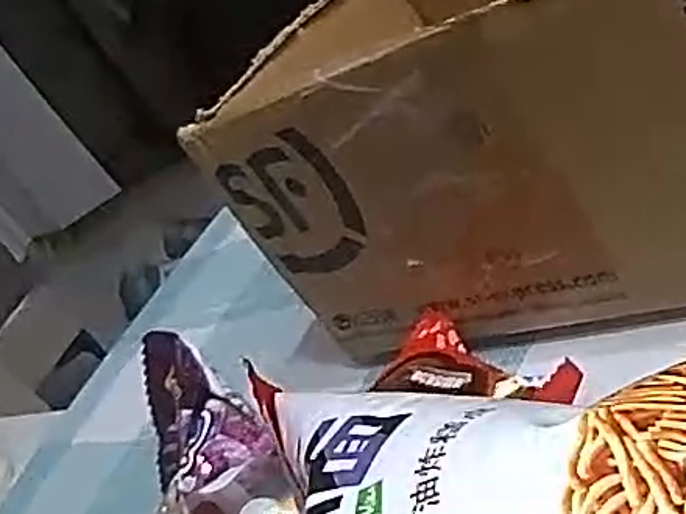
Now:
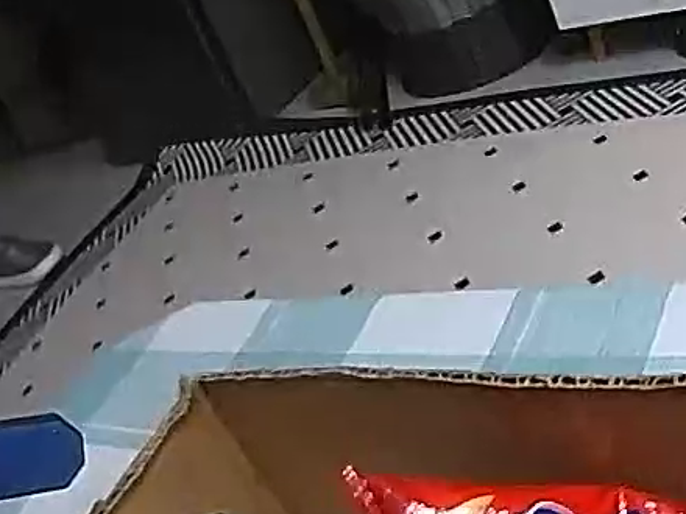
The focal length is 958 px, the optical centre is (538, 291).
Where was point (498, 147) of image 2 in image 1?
hidden
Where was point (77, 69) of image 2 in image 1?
[221, 63]
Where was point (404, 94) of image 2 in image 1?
hidden
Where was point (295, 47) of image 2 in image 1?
hidden
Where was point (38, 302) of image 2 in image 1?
hidden
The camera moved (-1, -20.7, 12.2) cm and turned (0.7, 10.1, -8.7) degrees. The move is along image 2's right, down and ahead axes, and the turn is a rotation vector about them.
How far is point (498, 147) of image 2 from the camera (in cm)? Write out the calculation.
Same point in image 1: hidden, so can't triangulate
Depth by eye ≈ 184.5 cm
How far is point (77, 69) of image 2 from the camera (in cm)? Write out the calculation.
Same point in image 1: (221, 63)
Lens distortion: too large to triangulate
Depth by eye ≈ 246.4 cm
